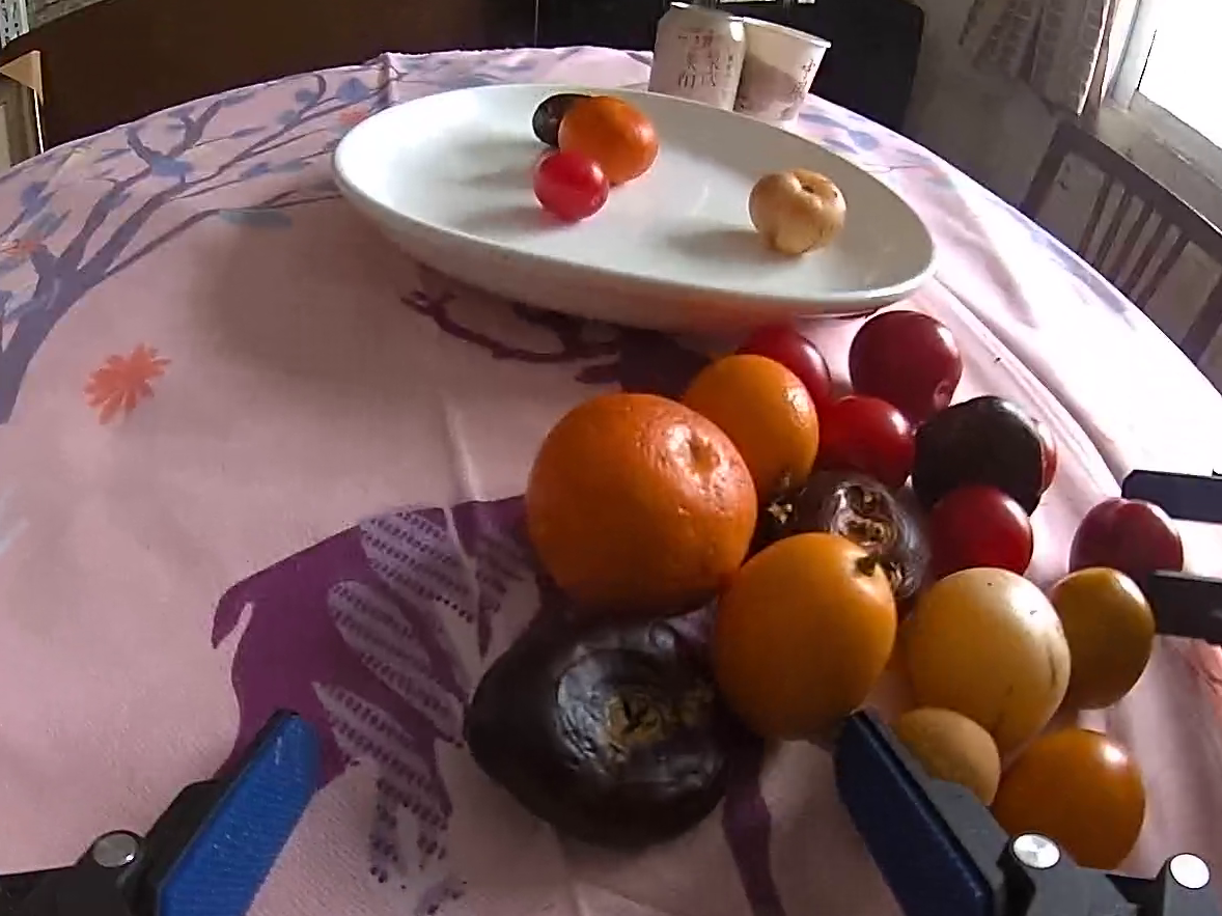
will need to grip the dark wrinkled passion fruit at x=609, y=729, how wide is it
about 0.045 m

Tell me the distance from the viewpoint to the dark wrinkled passion fruit at x=609, y=729.
about 0.102 m

Which is farther from the spot the photo was taken from, the pink deer-print cloth or the white plate?
the white plate

How far is the dark wrinkled passion fruit at x=609, y=729 to the pink deer-print cloth at x=147, y=459?
about 0.144 m

